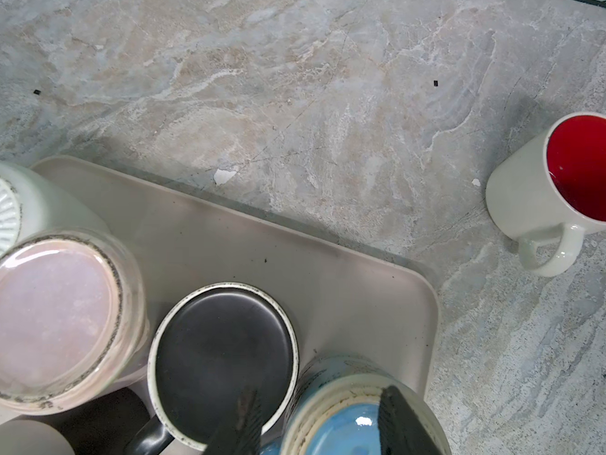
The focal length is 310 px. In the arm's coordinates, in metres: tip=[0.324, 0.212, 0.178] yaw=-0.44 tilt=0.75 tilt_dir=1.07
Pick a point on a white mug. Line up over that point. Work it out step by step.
White mug: pixel (573, 186)
Going straight down, the gripper lands at: (304, 354)
Gap right in the picture ≈ 0.243 m
Gap up in the picture ≈ 0.137 m
Picture right, in the arm's axes = (cos(yaw), sin(yaw)) = (cos(-0.44), sin(-0.44)) = (0.905, -0.426)
Picture up, in the arm's axes = (-sin(yaw), cos(yaw)) = (0.426, 0.905)
Move = gap right × picture right + gap up × picture up = 0.243 × (0.905, -0.426) + 0.137 × (0.426, 0.905) = (0.278, 0.020) m
Target = tip + move = (0.324, 0.212) + (0.278, 0.020) = (0.602, 0.232) m
Distance to move = √(0.278² + 0.020²) = 0.279 m
Lined up before moving (within 0.02 m)? 0.279 ≥ 0.02, so no
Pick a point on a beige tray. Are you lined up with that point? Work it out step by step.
Beige tray: pixel (359, 304)
Going straight down, the gripper lands at: (304, 354)
Gap right in the picture ≈ 0.048 m
Gap up in the picture ≈ 0.039 m
Picture right, in the arm's axes = (cos(yaw), sin(yaw)) = (cos(-0.44), sin(-0.44)) = (0.905, -0.426)
Picture up, in the arm's axes = (-sin(yaw), cos(yaw)) = (0.426, 0.905)
Move = gap right × picture right + gap up × picture up = 0.048 × (0.905, -0.426) + 0.039 × (0.426, 0.905) = (0.060, 0.015) m
Target = tip + move = (0.324, 0.212) + (0.060, 0.015) = (0.384, 0.227) m
Distance to move = √(0.060² + 0.015²) = 0.062 m
Lined up (within 0.02 m)? 0.062 ≥ 0.02, so no
